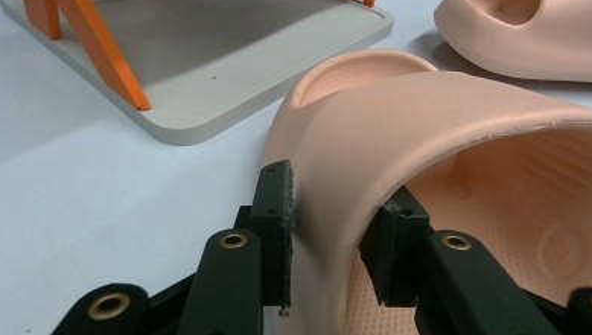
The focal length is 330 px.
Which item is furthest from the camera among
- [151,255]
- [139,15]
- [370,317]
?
[139,15]

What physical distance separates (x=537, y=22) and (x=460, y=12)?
50 millimetres

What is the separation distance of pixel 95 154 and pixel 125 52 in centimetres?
8.7

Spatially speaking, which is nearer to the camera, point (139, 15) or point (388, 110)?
point (388, 110)

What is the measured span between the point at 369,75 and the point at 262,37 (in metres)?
0.113

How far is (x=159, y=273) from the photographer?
0.127m

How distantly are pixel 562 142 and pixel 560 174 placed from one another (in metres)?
0.012

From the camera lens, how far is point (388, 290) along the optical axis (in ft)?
0.241

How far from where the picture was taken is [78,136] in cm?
17.6

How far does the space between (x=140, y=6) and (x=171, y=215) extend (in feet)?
0.700

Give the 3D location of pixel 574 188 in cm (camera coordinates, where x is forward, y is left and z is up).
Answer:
(10.3, -8.8, -0.6)

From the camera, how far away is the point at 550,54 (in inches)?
9.13

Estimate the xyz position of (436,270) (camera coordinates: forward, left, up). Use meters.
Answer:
(0.062, -0.027, -0.019)

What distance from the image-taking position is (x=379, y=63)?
17.1 cm

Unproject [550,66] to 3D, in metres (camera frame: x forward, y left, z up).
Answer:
(0.236, -0.183, 0.073)

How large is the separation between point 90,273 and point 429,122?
0.427ft

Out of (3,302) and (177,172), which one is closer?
(3,302)

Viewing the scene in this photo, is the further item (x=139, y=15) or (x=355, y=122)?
(x=139, y=15)

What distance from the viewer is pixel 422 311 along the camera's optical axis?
0.068 metres

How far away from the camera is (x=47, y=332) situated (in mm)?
110

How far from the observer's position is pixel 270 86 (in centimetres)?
20.4

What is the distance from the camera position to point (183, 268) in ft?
0.422

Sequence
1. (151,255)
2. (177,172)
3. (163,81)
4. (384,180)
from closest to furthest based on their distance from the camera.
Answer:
(384,180)
(151,255)
(177,172)
(163,81)
